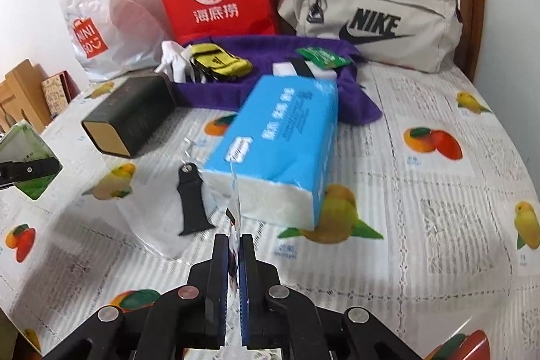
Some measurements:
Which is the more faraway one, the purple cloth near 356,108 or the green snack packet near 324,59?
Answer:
green snack packet
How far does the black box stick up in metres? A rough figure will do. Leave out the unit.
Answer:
0.06
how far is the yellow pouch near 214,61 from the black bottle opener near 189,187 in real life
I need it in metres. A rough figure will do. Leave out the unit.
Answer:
0.25
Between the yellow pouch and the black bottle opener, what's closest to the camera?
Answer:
black bottle opener
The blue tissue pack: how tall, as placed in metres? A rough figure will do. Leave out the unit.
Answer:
0.06
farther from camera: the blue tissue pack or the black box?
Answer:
black box
